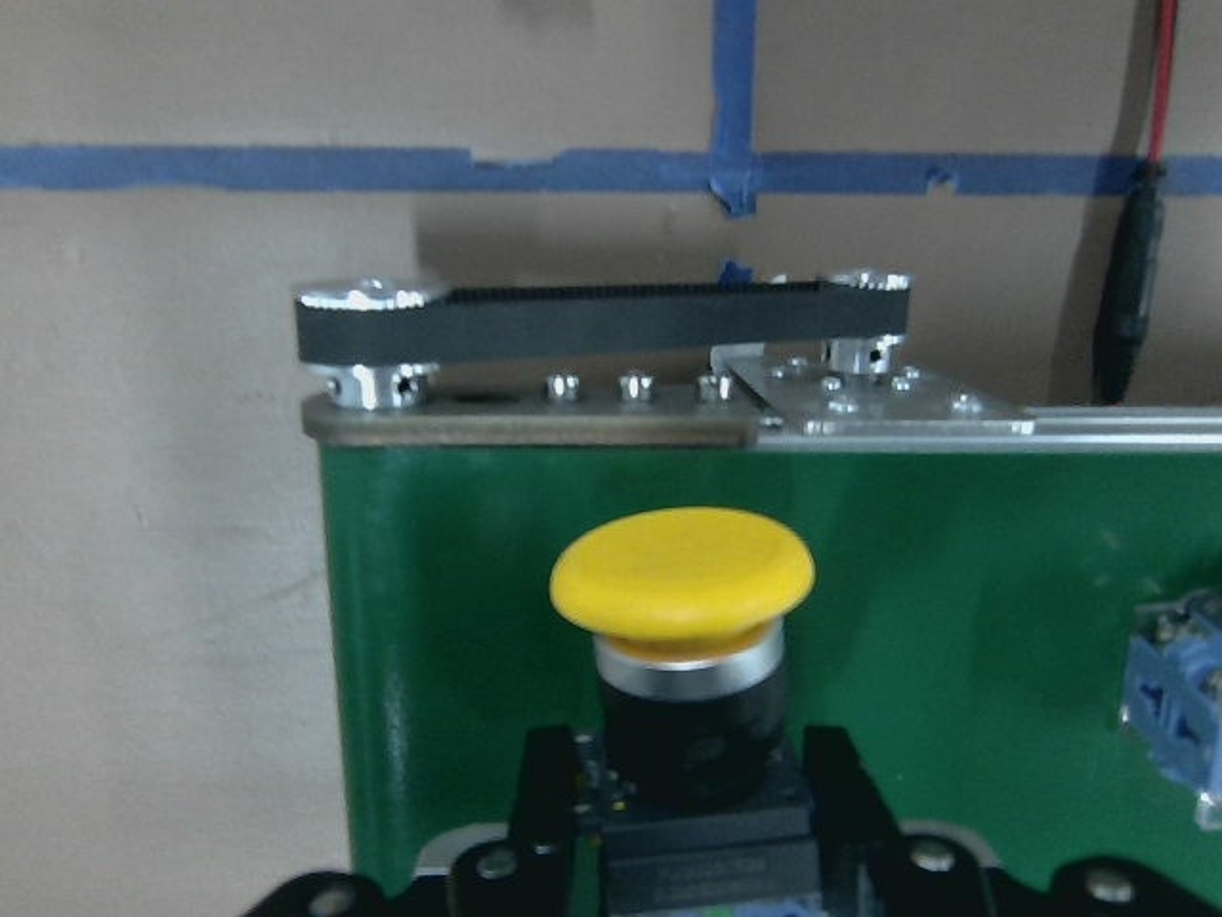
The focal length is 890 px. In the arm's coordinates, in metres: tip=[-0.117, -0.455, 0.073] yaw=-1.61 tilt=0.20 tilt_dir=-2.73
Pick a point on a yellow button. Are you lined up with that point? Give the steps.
Yellow button: pixel (697, 574)
Spot straight below the gripper: (684, 779)
Offset right in the picture ~ 0.000 m
Offset up in the picture ~ 0.047 m
Picture right, in the arm's axes = (cos(yaw), sin(yaw)) = (cos(-1.61), sin(-1.61)) = (-0.039, -0.999)
Picture up, in the arm's axes = (-sin(yaw), cos(yaw)) = (0.999, -0.039)
Move = offset right * picture right + offset up * picture up = 0.000 * (-0.039, -0.999) + 0.047 * (0.999, -0.039) = (0.047, -0.002) m
New position = tip + move = (-0.117, -0.455) + (0.047, -0.002) = (-0.070, -0.457) m
Distance to move = sqrt(0.047**2 + (-0.002)**2) = 0.047 m
Lined up (within 0.02 m)? 0.047 >= 0.02, so no
